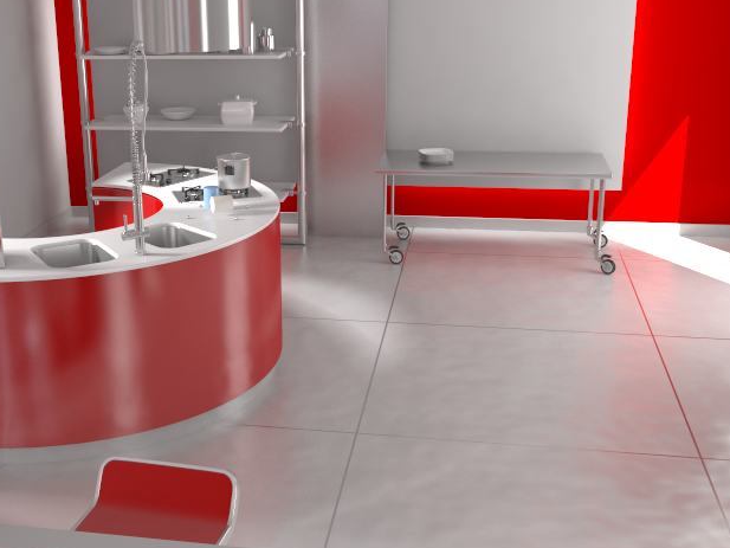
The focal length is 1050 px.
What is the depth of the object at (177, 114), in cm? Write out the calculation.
Endpoints: (159, 112), (195, 111)
Physical size ≈ 26.6 cm
Size in pixels = √((195 - 159)² + (112 - 111)²) = 36 px
Distance = focal length × physical size / size in pixels = 1050 × 26.6 / 36 = 775.8 cm
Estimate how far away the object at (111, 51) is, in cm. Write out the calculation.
Endpoints: (91, 50), (127, 50)
Physical size ≈ 26.1 cm
Size in pixels = 127 - 91 = 36 px
Distance = focal length × physical size / size in pixels = 1050 × 26.1 / 36 = 761.2 cm
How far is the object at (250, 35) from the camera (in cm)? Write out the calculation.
Endpoints: (251, 20), (247, 54)
Physical size ≈ 24.2 cm
Size in pixels = √((251 - 247)² + (54 - 20)²) = 34 px
Distance = focal length × physical size / size in pixels = 1050 × 24.2 / 34 = 747.4 cm
